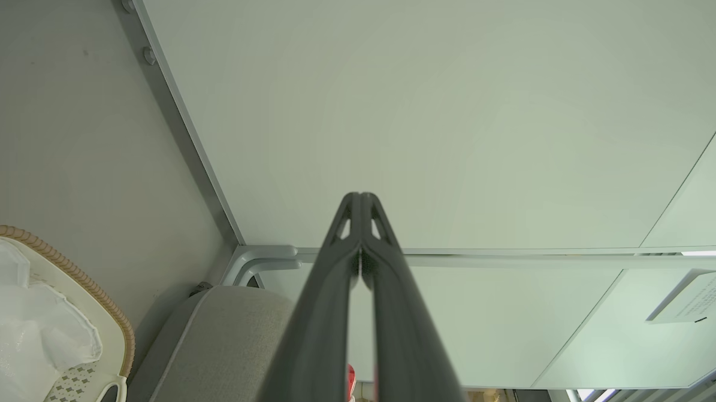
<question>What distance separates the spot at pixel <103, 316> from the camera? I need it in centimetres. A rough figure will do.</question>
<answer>Around 39 centimetres.</answer>
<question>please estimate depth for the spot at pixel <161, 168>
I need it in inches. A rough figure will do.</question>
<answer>Around 26 inches.</answer>
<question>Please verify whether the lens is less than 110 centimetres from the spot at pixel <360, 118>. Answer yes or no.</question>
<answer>Yes.</answer>
